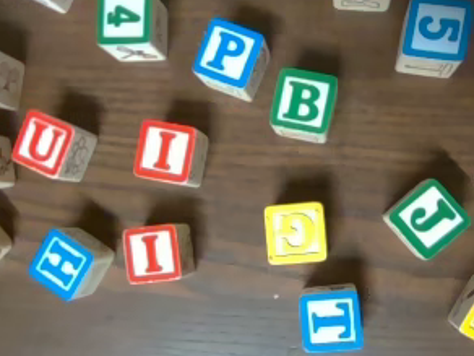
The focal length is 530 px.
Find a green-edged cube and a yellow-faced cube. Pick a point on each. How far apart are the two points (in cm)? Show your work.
Green-edged cube: pixel (427, 218), depth ≈ 25.9 cm
Yellow-faced cube: pixel (294, 221), depth ≈ 27.0 cm
Gap in the image plane ≈ 6.5 cm
Depth gap = 27.0 - 25.9 = 1.1 cm
Straight-line distance = √(gap in the image plane² + depth gap²) = √(6.5² + 1.1²) = 6.6 cm
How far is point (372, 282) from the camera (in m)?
0.295
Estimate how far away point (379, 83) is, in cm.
28.9
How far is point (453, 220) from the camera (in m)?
0.258
